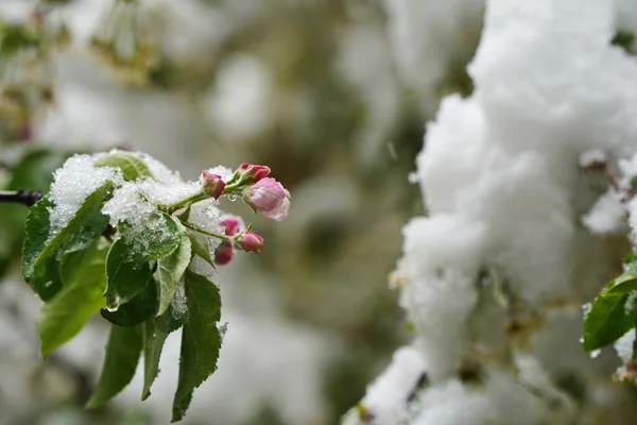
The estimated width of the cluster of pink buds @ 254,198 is 3.1 centimeters.
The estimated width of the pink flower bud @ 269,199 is 1.0 centimeters.
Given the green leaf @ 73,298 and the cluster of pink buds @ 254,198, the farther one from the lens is the green leaf.
